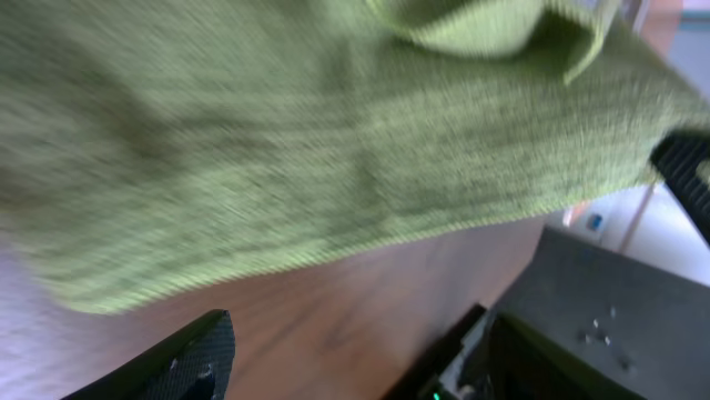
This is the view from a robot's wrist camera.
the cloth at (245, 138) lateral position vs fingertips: 0.043m left
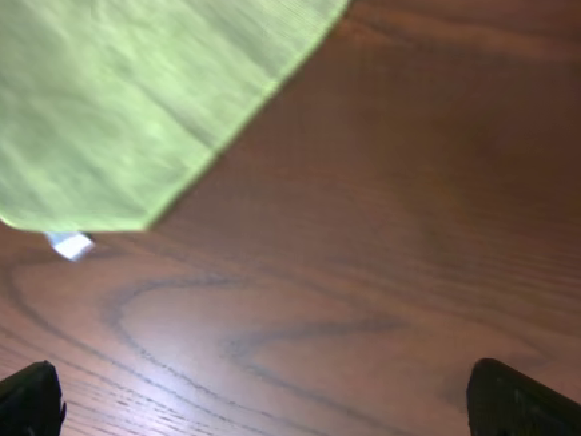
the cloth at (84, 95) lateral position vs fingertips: 0.134m left
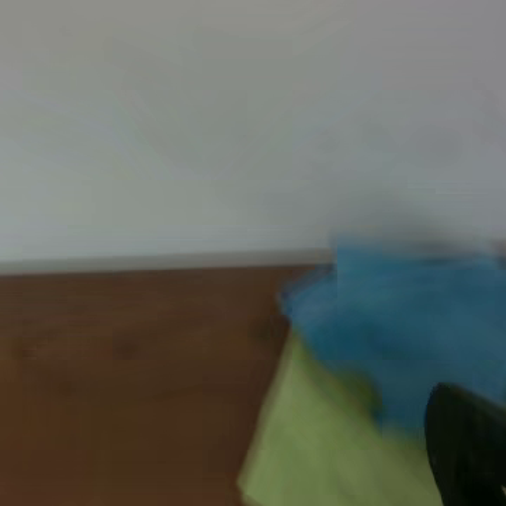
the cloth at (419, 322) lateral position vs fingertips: 0.170m right
